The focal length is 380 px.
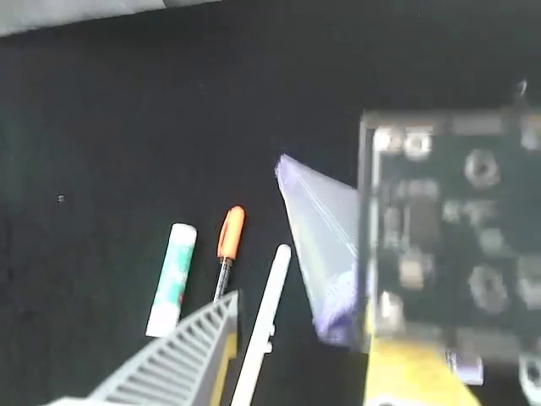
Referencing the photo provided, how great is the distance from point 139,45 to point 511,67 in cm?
33.8

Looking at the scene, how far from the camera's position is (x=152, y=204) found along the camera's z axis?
11.76 inches

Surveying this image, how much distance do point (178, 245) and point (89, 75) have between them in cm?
16.5

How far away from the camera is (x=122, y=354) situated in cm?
27.1

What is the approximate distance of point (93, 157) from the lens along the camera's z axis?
0.304m

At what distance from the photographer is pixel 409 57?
1.147 feet

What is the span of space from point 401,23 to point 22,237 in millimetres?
368

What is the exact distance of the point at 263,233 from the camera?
11.82 inches

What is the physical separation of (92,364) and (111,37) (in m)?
0.261

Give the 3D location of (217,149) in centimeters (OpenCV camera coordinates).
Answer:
(-3.6, -4.1, 31.3)

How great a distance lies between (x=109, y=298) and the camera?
0.917 ft

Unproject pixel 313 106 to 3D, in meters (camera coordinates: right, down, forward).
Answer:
(0.044, -0.079, 0.330)

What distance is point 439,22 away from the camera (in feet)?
1.185

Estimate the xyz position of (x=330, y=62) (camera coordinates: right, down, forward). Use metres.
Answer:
(0.061, -0.121, 0.341)

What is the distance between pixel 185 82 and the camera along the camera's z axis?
326mm

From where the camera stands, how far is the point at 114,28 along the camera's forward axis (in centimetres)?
33.3

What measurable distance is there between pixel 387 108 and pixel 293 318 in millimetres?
194

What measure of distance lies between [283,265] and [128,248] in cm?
11.8
